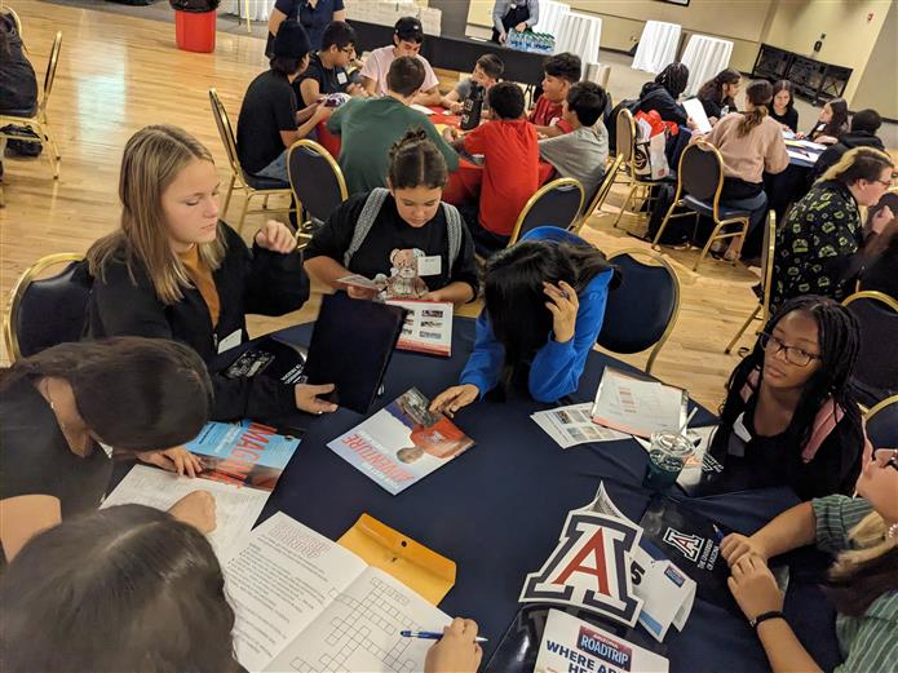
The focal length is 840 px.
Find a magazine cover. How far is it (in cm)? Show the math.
Pixel: (402, 442)
Edge pixels: (335, 452), (461, 432)
Size in pixels = √((461 - 335)² + (452 - 432)²) = 128 px
Physical size ≈ 26.9 cm
Depth = focal length · physical size / size in pixels = 840 · 26.9 / 128 = 176.5 cm
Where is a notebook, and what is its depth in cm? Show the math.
Pixel: (353, 348)
Edge pixels: (340, 404), (365, 300)
Size in pixels = √((365 - 340)² + (404 - 300)²) = 107 px
Physical size ≈ 22.9 cm
Depth = focal length · physical size / size in pixels = 840 · 22.9 / 107 = 179.8 cm
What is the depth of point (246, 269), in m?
2.073
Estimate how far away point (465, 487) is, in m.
1.674
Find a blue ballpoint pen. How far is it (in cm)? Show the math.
Pixel: (429, 634)
Edge pixels: (399, 633), (486, 640)
Size in pixels = √((486 - 399)² + (640 - 633)²) = 87 px
Physical size ≈ 14.2 cm
Depth = focal length · physical size / size in pixels = 840 · 14.2 / 87 = 137.1 cm
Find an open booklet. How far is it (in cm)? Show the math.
Pixel: (321, 607)
Edge pixels: (225, 571), (429, 643)
Size in pixels = √((429 - 225)² + (643 - 571)²) = 216 px
Physical size ≈ 35.9 cm
Depth = focal length · physical size / size in pixels = 840 · 35.9 / 216 = 139.6 cm
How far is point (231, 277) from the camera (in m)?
2.015
